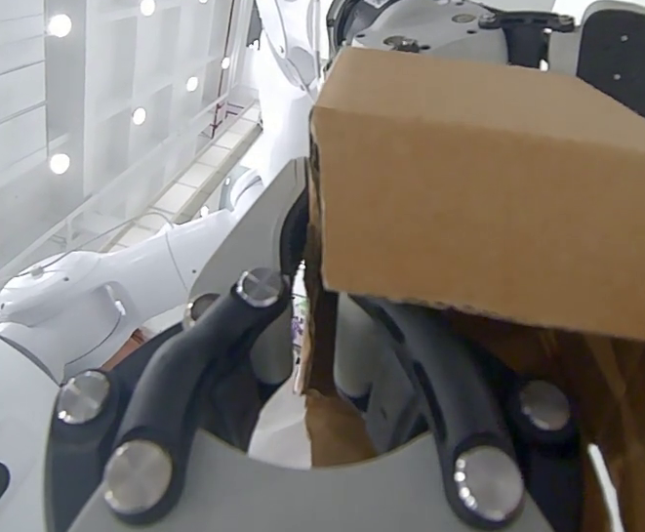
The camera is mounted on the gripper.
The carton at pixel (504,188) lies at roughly 8.4 centimetres from the camera.
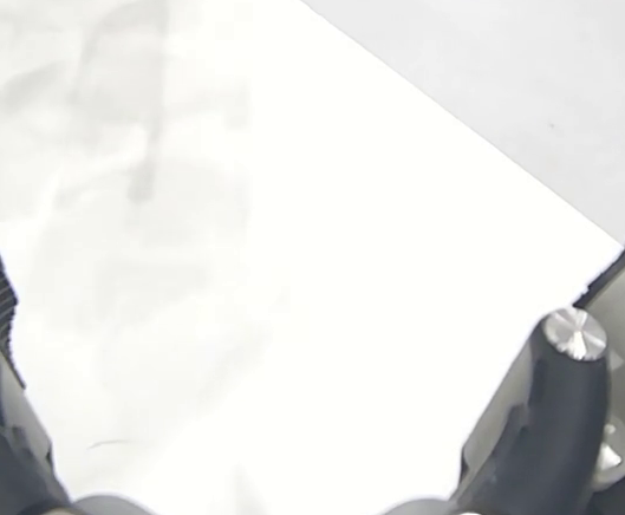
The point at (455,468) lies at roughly 30.1 centimetres from the camera.
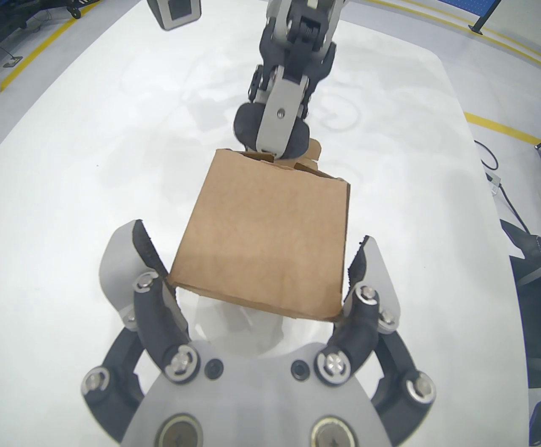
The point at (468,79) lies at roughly 142.3 centimetres from the camera.
